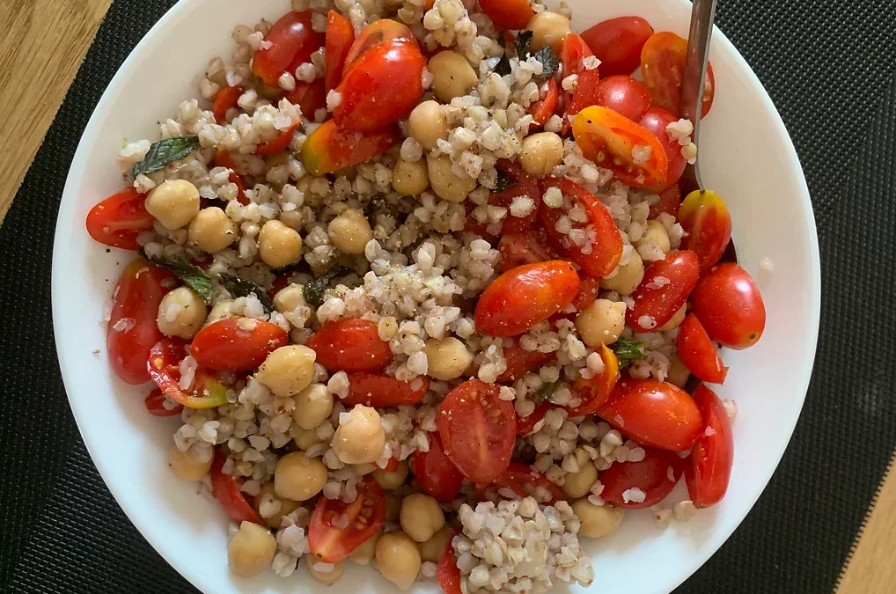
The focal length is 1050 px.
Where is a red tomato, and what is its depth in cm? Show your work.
Location: (136, 318)
Opposite edges: (125, 380), (147, 261)
Apparent size = sqrt((147 - 125)^2 + (380 - 261)^2) = 121 px
Actual size ≈ 3.2 cm
Distance = focal length * actual size / apparent size = 1050 * 3.2 / 121 = 27.8 cm
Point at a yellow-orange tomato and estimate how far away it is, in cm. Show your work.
Location: (526, 297)
Opposite edges: (476, 323), (576, 273)
Apparent size = sqrt((576 - 476)^2 + (323 - 273)^2) = 112 px
Actual size ≈ 2.9 cm
Distance = focal length * actual size / apparent size = 1050 * 2.9 / 112 = 27.2 cm
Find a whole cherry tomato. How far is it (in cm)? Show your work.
Location: (710, 451)
Opposite edges: (707, 506), (713, 392)
Apparent size = sqrt((713 - 707)^2 + (506 - 392)^2) = 114 px
Actual size ≈ 3.2 cm
Distance = focal length * actual size / apparent size = 1050 * 3.2 / 114 = 29.5 cm
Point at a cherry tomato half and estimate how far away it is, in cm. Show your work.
Location: (478, 430)
Opposite edges: (468, 380), (487, 483)
Apparent size = sqrt((487 - 468)^2 + (483 - 380)^2) = 105 px
Actual size ≈ 2.8 cm
Distance = focal length * actual size / apparent size = 1050 * 2.8 / 105 = 28.0 cm
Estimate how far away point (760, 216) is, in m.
0.298
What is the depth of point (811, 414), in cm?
35.5
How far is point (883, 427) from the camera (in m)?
0.355
